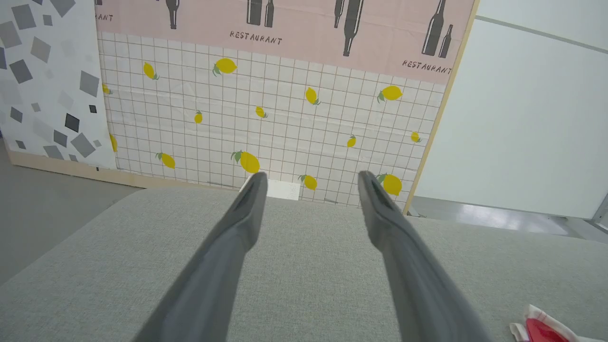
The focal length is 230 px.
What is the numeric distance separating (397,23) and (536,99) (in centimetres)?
77.9

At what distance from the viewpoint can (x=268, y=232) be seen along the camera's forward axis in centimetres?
35.0

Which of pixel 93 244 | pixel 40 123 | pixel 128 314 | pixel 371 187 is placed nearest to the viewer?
pixel 371 187

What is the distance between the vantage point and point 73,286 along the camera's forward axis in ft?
0.79

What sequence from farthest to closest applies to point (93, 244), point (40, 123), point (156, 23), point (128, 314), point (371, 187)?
point (40, 123) → point (156, 23) → point (93, 244) → point (128, 314) → point (371, 187)

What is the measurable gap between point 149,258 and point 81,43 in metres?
0.96

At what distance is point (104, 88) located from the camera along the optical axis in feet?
2.85

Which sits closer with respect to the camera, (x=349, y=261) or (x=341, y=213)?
(x=349, y=261)

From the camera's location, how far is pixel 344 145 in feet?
2.99

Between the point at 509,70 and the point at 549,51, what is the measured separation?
0.17 meters

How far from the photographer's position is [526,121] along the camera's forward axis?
1.02 m

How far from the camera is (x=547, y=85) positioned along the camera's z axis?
955mm

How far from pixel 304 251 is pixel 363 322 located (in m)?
0.11

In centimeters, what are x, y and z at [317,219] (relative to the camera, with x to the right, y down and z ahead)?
(2.8, 9.6, 40.2)

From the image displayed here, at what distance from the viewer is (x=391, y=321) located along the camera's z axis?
240 mm

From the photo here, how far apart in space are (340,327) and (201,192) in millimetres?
333

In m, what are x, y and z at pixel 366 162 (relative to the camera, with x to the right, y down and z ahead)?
(0.261, -0.002, 0.931)

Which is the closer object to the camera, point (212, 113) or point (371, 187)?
point (371, 187)

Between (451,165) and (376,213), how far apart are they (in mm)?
1221

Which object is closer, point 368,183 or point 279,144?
point 368,183

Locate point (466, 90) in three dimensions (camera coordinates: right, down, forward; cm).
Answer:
(71.3, -30.9, 98.6)

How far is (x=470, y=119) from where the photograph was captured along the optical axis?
1.03 metres

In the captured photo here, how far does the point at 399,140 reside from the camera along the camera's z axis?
891 mm
